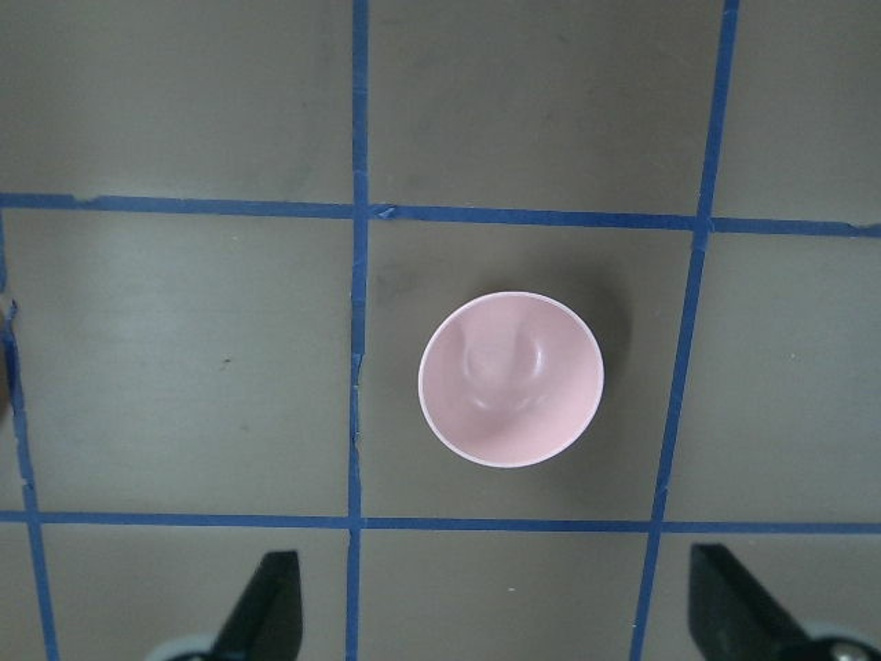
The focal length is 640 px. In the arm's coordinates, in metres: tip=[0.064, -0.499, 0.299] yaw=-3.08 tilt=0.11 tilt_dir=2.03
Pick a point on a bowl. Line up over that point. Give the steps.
Bowl: at (512, 364)
Going straight down, the gripper lands at: (446, 335)
Offset right in the picture ≈ 0.048 m
Offset up in the picture ≈ -0.027 m
Picture right, in the arm's axes = (cos(yaw), sin(yaw)) = (cos(-3.08), sin(-3.08)) = (-0.998, -0.062)
Picture up, in the arm's axes = (-sin(yaw), cos(yaw)) = (0.062, -0.998)
Move = offset right · picture right + offset up · picture up = 0.048 · (-0.998, -0.062) + (-0.027) · (0.062, -0.998) = (-0.050, 0.024) m
New position = tip + move = (0.064, -0.499) + (-0.050, 0.024) = (0.014, -0.475) m
Length of the move = √((-0.050)² + 0.024²) = 0.055 m
Lined up before moving (within 0.02 m)? 0.055 ≥ 0.02, so no
